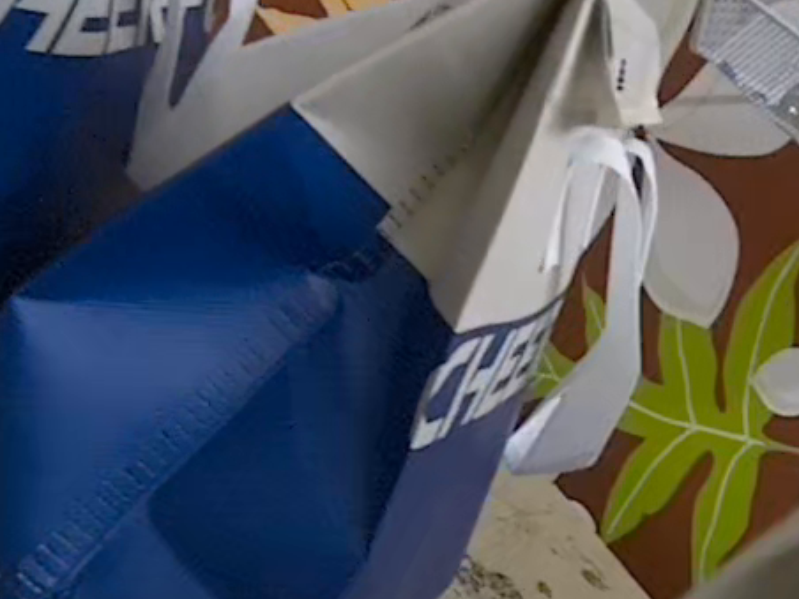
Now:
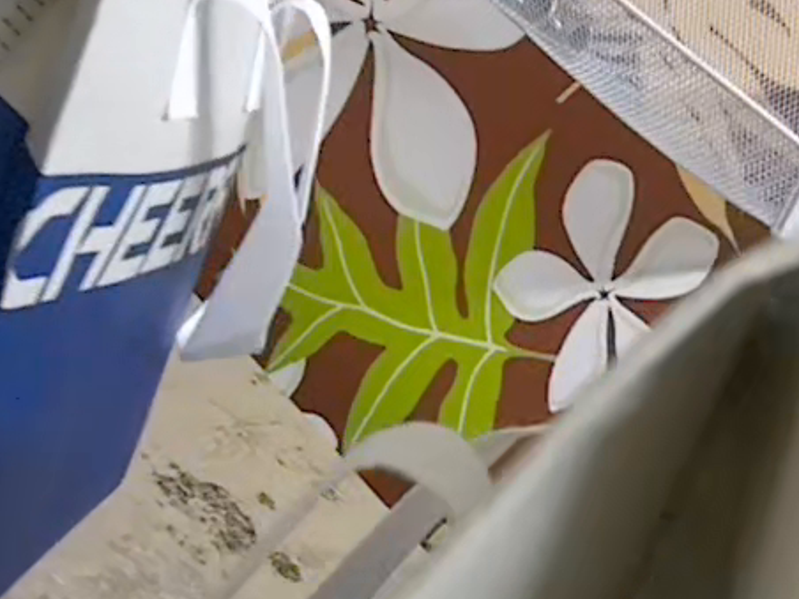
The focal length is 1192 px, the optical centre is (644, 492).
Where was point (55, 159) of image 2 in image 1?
[465, 318]
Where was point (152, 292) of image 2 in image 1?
[502, 417]
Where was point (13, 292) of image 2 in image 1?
[420, 433]
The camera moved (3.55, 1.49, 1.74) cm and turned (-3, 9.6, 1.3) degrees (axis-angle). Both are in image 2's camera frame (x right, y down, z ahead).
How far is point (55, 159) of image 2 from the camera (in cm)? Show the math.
Same point in image 1: (465, 318)
Lens distortion: small, but non-square pixels can throw off triangulation
Depth ≈ 25.6 cm
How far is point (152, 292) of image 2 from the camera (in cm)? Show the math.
Same point in image 1: (502, 417)
Lens distortion: small, but non-square pixels can throw off triangulation
Depth ≈ 35.0 cm
